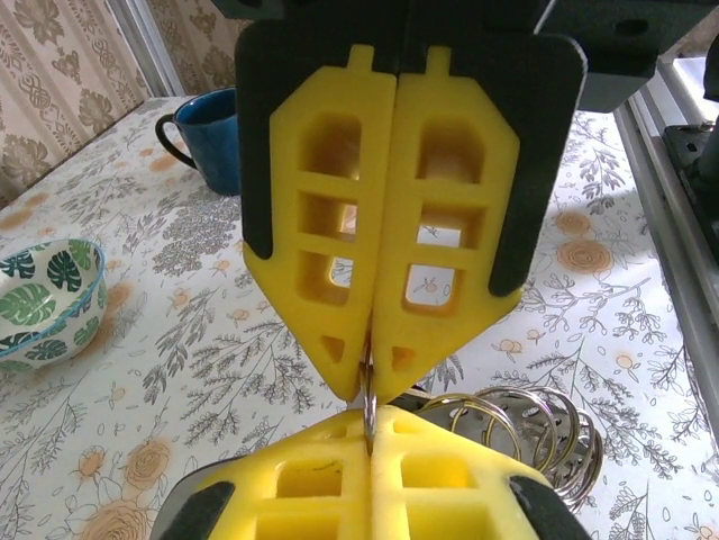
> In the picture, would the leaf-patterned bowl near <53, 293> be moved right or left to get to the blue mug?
Right
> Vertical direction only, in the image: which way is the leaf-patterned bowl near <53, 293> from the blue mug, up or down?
Down
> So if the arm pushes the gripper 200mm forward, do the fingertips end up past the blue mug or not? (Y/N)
N
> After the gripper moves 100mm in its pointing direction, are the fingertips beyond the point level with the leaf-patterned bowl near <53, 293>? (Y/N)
N
